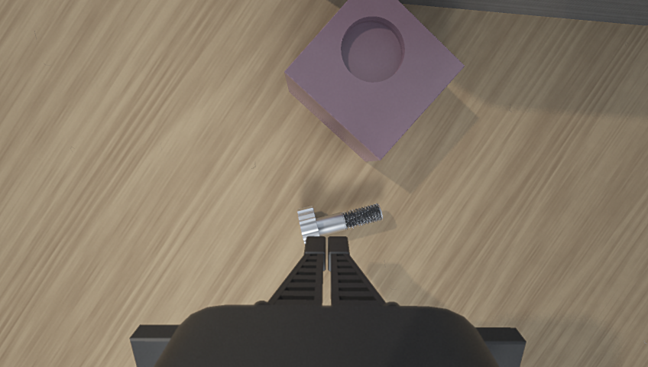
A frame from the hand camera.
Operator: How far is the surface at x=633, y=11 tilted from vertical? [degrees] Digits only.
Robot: 0
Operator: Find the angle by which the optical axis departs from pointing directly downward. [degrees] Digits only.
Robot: 4
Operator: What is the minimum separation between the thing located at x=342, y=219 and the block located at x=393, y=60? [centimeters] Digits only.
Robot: 3
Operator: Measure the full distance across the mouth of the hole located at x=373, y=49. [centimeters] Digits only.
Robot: 3
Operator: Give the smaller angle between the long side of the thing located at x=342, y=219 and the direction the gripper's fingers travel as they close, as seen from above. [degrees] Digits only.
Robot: 14
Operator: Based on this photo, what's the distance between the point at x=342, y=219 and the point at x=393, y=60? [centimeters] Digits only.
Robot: 10
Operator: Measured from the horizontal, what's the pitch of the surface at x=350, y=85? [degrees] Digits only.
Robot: 0
